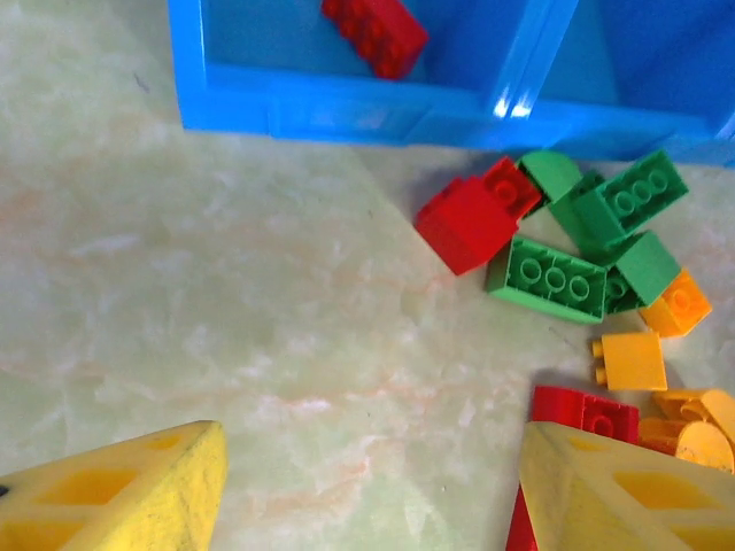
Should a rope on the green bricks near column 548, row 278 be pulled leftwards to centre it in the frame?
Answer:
Yes
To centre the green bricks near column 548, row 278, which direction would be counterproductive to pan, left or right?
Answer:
Left
